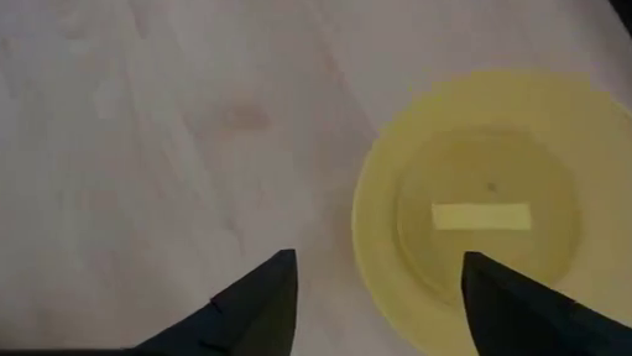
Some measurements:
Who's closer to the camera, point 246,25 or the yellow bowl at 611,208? yellow bowl at 611,208
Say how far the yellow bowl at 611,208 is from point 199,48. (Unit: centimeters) 22.2
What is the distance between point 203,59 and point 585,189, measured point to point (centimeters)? 20.4
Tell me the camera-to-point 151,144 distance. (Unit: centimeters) 22.2
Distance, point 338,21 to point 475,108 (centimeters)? 8.3
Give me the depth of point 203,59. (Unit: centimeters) 22.1
